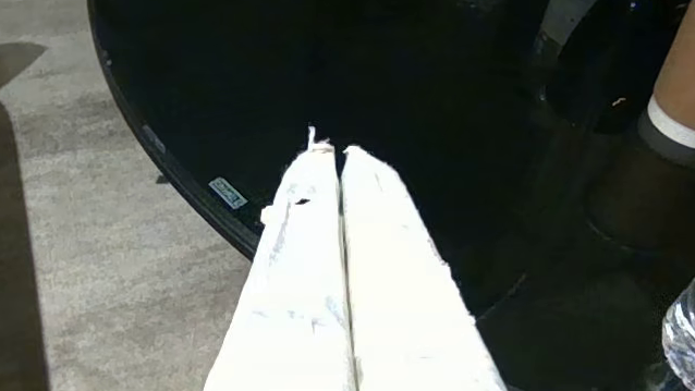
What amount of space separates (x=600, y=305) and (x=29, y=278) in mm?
702

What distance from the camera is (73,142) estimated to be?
100.5cm

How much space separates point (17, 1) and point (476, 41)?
101.6cm

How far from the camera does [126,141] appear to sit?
101.8cm

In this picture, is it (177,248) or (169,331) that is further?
(177,248)

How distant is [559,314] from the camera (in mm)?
370

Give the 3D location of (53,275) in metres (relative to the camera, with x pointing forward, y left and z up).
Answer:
(0.847, 0.371, -0.100)

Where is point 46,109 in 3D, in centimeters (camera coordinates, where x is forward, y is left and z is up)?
(104.5, 46.8, 13.3)

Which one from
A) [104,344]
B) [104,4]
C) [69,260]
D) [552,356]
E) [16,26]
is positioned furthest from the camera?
[16,26]

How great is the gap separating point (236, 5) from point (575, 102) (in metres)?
0.25

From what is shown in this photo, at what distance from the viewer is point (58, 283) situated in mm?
838

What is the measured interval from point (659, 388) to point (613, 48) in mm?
277

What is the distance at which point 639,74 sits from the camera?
517 millimetres

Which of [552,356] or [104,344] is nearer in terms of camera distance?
[552,356]

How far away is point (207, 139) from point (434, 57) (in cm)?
18.0

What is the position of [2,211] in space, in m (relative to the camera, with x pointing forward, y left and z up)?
(0.903, 0.467, -0.022)

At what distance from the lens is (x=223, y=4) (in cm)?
52.4

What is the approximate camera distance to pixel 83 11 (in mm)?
1225

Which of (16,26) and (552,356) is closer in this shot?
(552,356)

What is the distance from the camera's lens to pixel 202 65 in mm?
470

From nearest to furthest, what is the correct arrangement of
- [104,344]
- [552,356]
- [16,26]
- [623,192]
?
[552,356], [623,192], [104,344], [16,26]

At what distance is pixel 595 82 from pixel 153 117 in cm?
30.2

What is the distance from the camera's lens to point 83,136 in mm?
1014
